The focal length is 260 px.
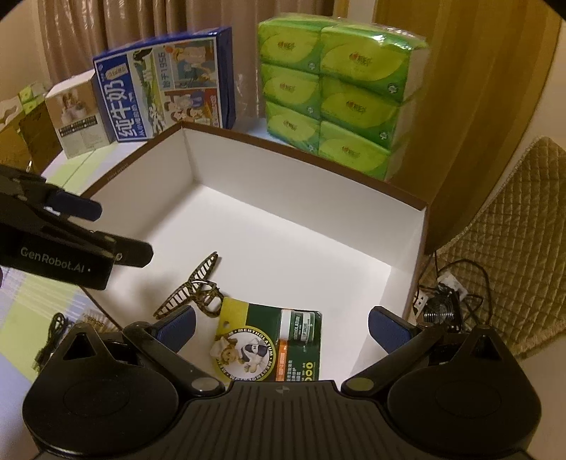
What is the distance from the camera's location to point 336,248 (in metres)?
0.345

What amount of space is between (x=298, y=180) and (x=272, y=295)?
5.48 inches

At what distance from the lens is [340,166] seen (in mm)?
268

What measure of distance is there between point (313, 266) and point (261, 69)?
35.8cm

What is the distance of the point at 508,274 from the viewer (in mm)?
475

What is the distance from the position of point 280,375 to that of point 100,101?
2.026 ft

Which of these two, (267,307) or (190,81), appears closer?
(267,307)

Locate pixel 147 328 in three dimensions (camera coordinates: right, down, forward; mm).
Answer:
(-50, 31, 85)

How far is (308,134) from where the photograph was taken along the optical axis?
440mm

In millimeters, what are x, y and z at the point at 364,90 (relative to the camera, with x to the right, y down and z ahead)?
(112, -214, 308)

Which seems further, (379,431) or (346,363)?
(346,363)

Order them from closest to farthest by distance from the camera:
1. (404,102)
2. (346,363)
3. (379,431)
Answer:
1. (379,431)
2. (346,363)
3. (404,102)

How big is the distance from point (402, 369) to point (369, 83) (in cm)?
35.2

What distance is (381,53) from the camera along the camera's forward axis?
247mm

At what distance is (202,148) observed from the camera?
1.150 feet

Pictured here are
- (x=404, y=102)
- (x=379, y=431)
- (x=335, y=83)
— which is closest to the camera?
(x=379, y=431)

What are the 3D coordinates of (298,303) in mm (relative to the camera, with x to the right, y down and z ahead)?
(17, 67, 298)

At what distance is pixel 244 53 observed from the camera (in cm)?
107.8

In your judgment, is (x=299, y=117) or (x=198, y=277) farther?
(x=299, y=117)

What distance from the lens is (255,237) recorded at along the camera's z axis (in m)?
0.354

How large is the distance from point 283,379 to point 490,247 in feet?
2.166

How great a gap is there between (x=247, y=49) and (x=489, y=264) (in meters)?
1.371

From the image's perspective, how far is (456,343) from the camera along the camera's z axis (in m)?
0.072
